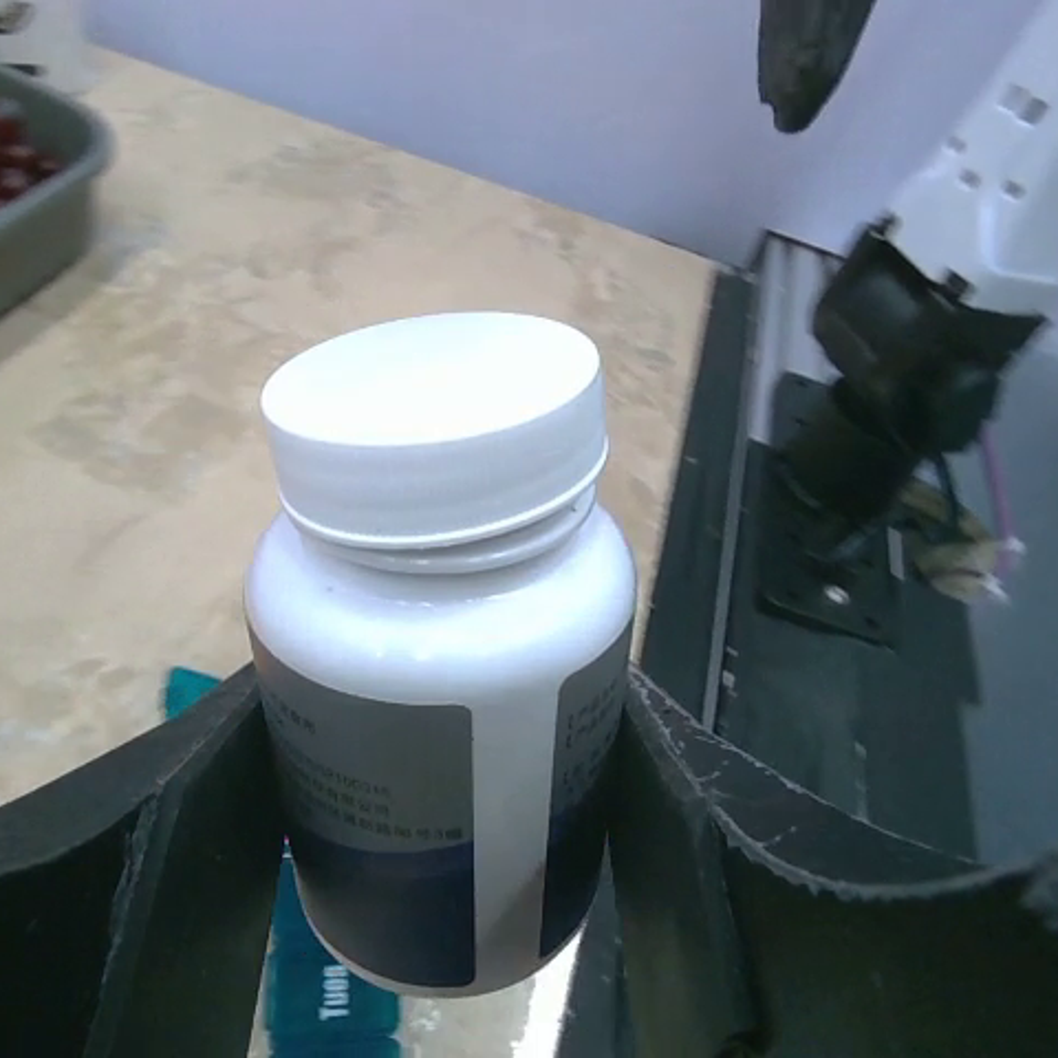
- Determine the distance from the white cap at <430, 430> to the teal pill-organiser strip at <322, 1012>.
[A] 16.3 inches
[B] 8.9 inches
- [B]
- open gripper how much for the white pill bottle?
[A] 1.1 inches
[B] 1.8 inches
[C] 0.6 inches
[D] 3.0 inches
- [B]
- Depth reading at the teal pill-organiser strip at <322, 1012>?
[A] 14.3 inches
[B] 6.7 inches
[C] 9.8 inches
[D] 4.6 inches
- [C]
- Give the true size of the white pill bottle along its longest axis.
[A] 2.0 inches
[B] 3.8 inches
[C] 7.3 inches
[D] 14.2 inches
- [B]
